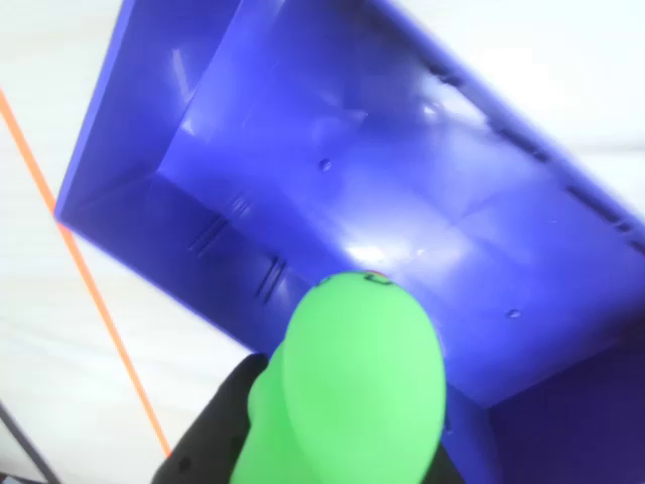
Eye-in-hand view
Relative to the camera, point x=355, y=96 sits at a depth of 160 mm.
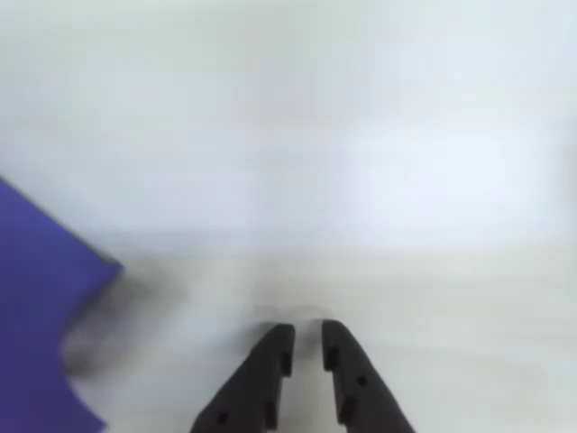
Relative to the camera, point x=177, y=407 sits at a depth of 123 mm.
